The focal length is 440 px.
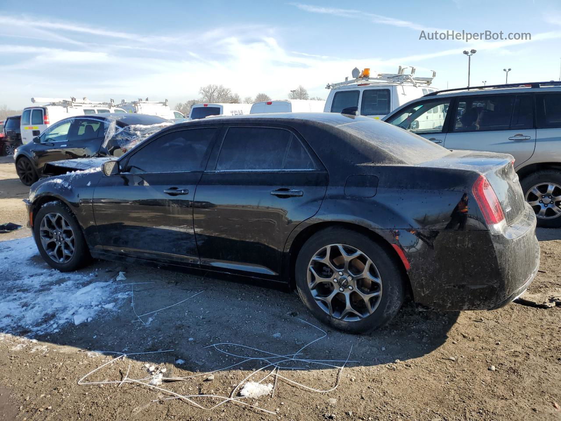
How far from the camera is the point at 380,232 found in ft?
9.62

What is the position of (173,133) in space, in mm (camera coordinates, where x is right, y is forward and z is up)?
(-1000, 4082, 714)

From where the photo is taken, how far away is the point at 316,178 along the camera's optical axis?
324 cm

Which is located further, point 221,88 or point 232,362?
point 221,88

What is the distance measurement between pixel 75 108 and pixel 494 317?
18222 mm

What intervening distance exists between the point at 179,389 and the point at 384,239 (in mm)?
1630

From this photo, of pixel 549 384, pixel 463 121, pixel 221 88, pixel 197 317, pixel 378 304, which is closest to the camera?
pixel 549 384

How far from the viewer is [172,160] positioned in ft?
13.2

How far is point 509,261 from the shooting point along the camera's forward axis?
2.79 meters

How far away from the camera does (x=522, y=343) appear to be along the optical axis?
300 cm

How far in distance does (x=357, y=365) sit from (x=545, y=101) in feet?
15.7

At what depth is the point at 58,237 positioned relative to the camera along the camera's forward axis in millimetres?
4766

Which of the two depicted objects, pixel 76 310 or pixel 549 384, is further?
pixel 76 310

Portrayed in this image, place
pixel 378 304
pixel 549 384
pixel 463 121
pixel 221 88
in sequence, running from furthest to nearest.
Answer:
pixel 221 88 > pixel 463 121 > pixel 378 304 > pixel 549 384

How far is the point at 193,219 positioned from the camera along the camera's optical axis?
3.75 metres

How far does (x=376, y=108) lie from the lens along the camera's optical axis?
9.68m

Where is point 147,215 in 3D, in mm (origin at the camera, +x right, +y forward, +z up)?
(-1218, 4020, -50)

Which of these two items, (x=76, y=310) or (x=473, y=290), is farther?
(x=76, y=310)

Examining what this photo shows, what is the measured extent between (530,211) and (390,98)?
656 centimetres

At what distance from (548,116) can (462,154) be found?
9.73ft

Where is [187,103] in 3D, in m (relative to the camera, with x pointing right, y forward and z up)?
(-14.91, 70.38, 17.17)

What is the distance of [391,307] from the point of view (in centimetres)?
299

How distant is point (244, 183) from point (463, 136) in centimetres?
394
